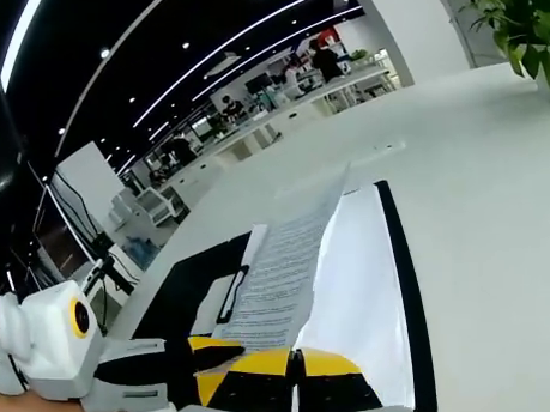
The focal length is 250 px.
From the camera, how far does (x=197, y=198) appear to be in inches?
113.77

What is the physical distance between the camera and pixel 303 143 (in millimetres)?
827

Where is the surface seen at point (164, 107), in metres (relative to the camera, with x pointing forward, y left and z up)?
(5.169, 2.546, 2.351)

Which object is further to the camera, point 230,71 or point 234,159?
point 230,71

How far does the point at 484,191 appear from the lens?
0.708 feet

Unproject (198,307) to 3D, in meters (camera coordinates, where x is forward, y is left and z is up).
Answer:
(0.346, 0.118, -0.149)

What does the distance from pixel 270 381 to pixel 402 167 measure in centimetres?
37.4

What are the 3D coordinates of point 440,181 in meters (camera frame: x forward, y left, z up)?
(0.278, -0.213, 0.039)

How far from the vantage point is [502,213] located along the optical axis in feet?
0.582

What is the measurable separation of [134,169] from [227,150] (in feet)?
11.091

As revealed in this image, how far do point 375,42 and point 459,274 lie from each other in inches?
274.73

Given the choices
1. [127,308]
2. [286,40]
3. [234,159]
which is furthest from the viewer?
[286,40]

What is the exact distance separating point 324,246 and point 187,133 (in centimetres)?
593.8

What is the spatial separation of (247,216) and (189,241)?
202mm

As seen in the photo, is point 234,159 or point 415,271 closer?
point 415,271

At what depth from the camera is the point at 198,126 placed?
18.231 ft

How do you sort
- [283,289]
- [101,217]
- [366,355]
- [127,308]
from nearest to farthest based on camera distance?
1. [366,355]
2. [283,289]
3. [127,308]
4. [101,217]

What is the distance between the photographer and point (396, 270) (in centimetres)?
20.3

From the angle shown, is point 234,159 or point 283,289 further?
point 234,159

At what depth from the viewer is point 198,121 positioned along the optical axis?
18.285 ft

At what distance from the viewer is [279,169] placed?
71.0 cm

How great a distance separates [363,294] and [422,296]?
0.052m

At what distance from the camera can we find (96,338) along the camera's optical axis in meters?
0.142
